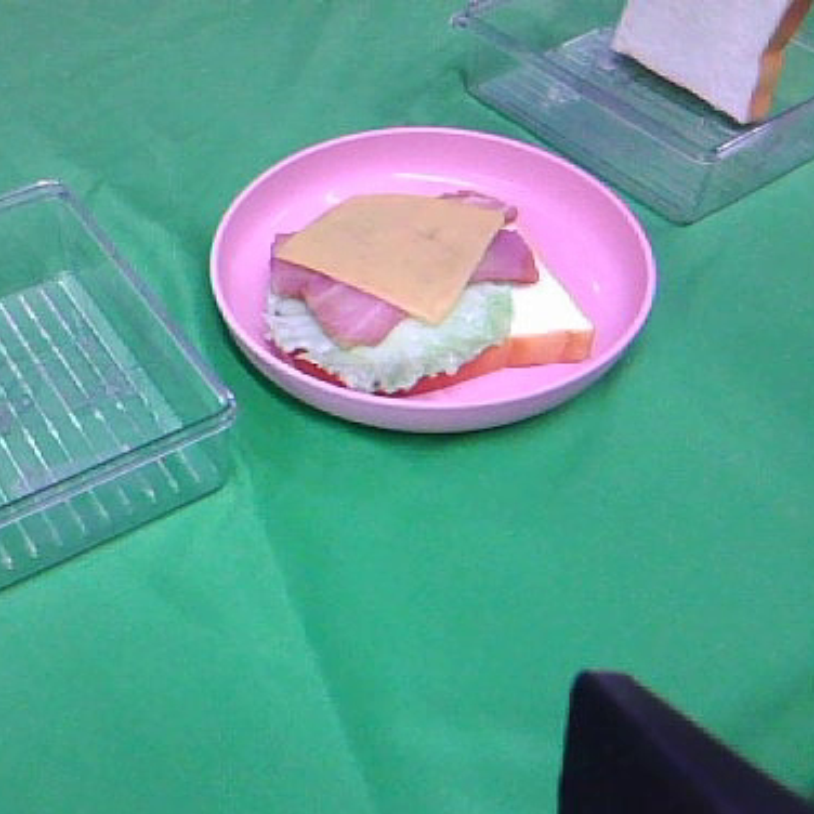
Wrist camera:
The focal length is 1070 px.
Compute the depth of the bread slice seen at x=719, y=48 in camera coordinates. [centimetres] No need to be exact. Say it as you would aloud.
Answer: Sixty-one centimetres
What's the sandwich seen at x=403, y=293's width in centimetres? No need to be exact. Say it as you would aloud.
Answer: Fourteen centimetres
